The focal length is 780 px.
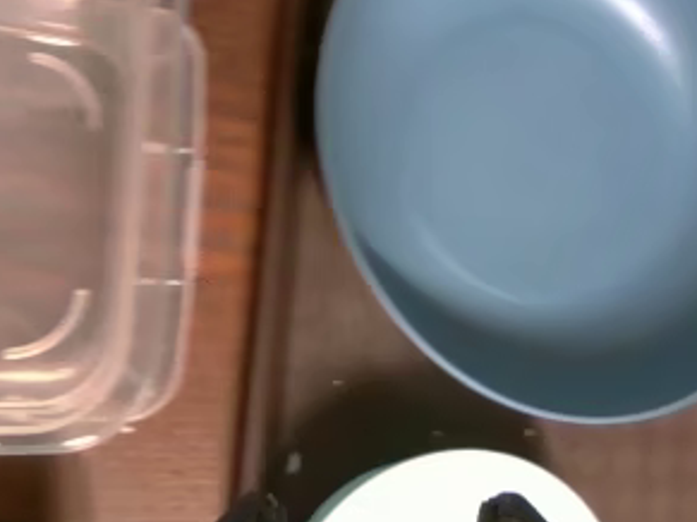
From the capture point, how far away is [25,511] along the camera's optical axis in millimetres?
255

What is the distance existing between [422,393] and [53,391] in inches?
5.13

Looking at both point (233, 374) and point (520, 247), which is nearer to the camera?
point (233, 374)

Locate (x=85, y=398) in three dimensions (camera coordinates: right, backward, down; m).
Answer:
(-0.087, -0.261, 0.046)

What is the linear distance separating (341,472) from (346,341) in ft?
0.157

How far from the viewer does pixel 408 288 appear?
0.292 metres

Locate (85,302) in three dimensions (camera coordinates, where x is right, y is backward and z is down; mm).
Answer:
(-88, -264, 14)

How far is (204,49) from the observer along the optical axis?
0.285 metres

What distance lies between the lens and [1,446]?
0.253m

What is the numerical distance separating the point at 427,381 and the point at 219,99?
131 millimetres

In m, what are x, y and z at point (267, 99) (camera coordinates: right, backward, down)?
(-0.030, -0.290, -0.060)

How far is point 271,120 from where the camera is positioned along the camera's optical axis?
0.950 feet

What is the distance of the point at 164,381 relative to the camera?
27.0 centimetres

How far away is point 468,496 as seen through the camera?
26.6 centimetres

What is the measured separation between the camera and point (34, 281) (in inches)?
10.23

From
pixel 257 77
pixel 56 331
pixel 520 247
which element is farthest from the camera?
pixel 520 247

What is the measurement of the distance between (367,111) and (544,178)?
0.270 ft

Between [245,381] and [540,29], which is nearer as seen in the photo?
[245,381]

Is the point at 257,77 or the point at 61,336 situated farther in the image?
the point at 257,77

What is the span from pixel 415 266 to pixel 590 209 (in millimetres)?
83

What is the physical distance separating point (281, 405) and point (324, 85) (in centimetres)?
11.3

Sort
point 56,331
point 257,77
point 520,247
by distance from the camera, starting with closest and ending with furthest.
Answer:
1. point 56,331
2. point 257,77
3. point 520,247

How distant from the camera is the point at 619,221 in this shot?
32.4 cm
